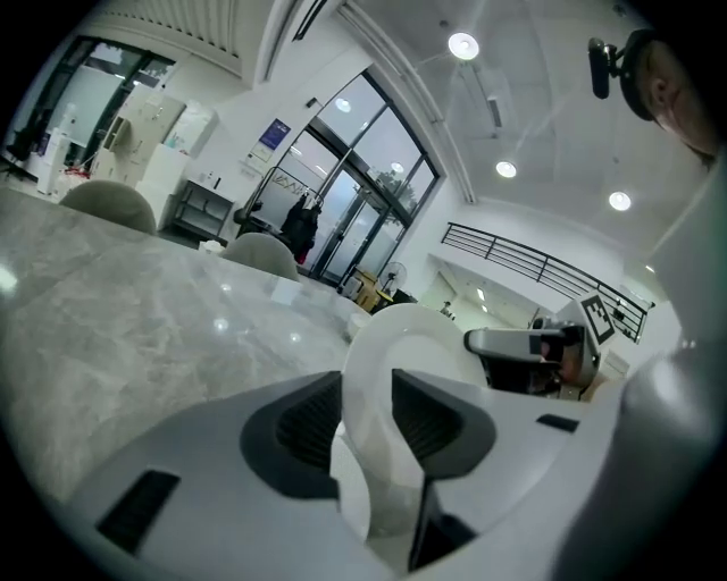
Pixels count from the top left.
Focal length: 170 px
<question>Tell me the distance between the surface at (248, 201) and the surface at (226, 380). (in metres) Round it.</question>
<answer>2.9 m.</answer>
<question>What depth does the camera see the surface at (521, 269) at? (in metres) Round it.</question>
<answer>3.4 m.</answer>
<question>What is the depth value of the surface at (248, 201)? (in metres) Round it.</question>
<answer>2.1 m.</answer>
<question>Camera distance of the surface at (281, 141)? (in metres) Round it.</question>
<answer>2.0 m.</answer>
